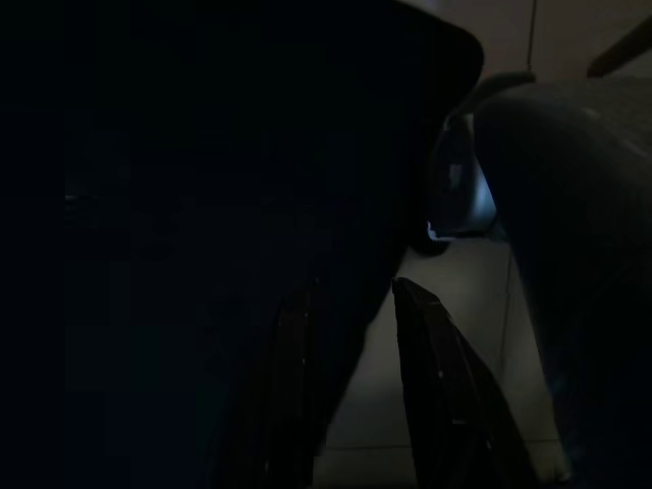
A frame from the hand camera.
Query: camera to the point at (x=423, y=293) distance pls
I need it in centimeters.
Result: 9.5 centimeters
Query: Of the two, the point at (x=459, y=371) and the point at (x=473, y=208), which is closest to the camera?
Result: the point at (x=459, y=371)
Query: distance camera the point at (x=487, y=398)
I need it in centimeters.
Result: 7.0 centimeters
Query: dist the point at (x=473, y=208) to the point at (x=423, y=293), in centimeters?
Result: 16.6 centimeters
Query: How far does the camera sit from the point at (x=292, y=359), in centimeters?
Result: 7.6 centimeters
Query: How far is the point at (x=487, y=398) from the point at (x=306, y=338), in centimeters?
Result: 3.4 centimeters
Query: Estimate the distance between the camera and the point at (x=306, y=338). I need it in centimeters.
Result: 8.1 centimeters
